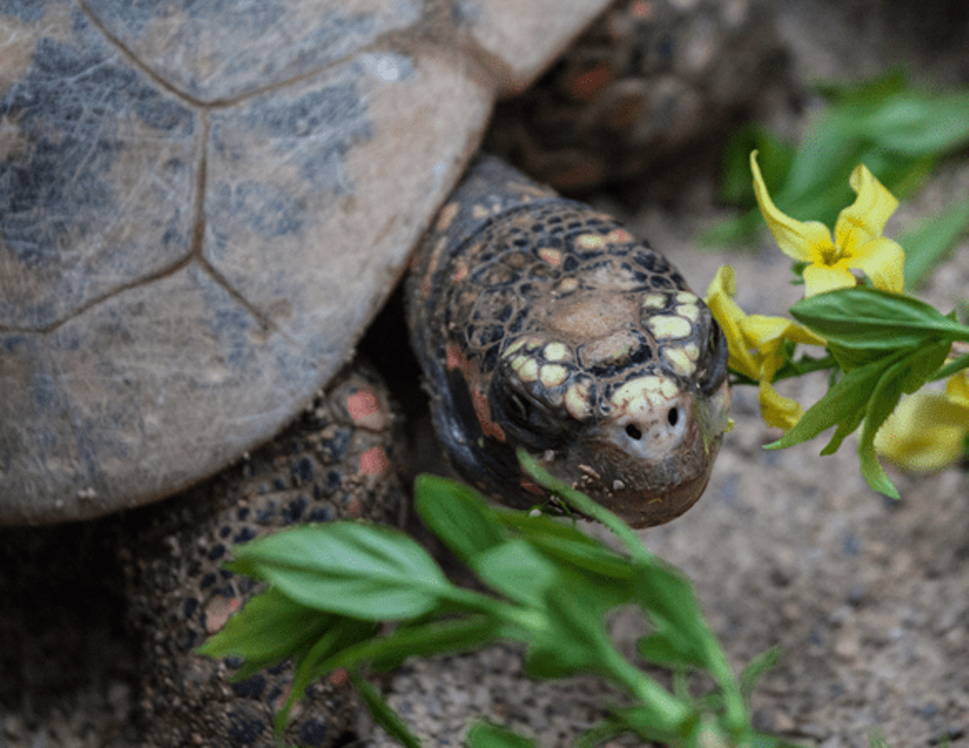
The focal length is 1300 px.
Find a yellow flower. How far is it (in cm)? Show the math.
Position in the image: (757, 346)
Edges: (718, 270), (795, 423)
Size in the image = sqrt((795 - 718)^2 + (423 - 270)^2) = 171 px
Physical size: about 2.5 cm
Depth = focal length * physical size / size in the image = 1300 * 2.5 / 171 = 19.0 cm
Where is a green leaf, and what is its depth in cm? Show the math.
Position in the image: (348, 570)
Edges: (236, 552), (459, 590)
Size in the image = sqrt((459 - 236)^2 + (590 - 552)^2) = 226 px
Physical size: about 2.6 cm
Depth = focal length * physical size / size in the image = 1300 * 2.6 / 226 = 15.0 cm
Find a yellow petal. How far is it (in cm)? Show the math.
Position in the image: (787, 226)
Edges: (750, 155), (813, 256)
Size in the image = sqrt((813 - 750)^2 + (256 - 155)^2) = 119 px
Physical size: about 1.7 cm
Depth = focal length * physical size / size in the image = 1300 * 1.7 / 119 = 18.6 cm
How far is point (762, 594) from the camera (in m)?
0.246
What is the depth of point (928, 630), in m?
0.228
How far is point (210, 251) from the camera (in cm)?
20.8
